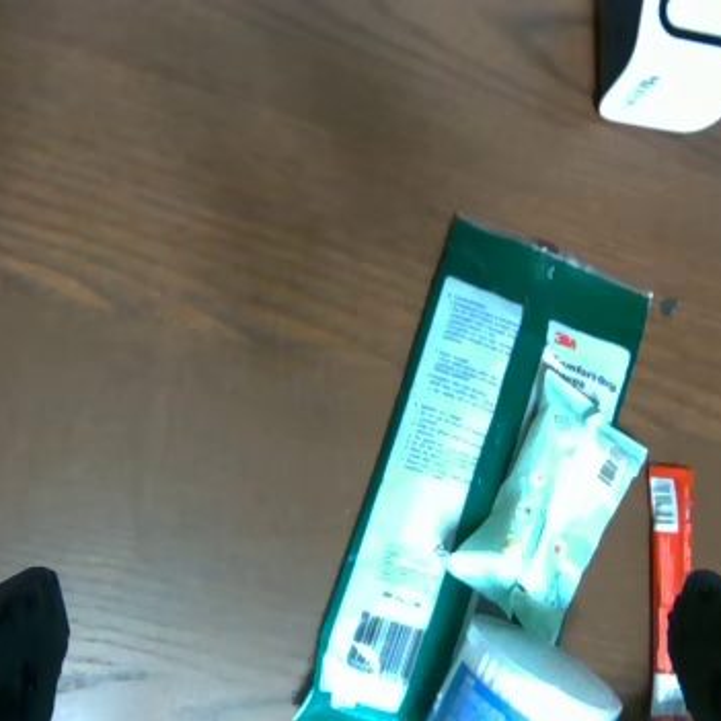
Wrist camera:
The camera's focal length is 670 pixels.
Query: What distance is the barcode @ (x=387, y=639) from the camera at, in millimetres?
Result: It's about 359 mm away.
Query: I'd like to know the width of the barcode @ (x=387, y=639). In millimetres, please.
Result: The barcode @ (x=387, y=639): about 34 mm.
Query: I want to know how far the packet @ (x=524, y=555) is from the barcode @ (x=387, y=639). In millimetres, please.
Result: That's roughly 87 mm.
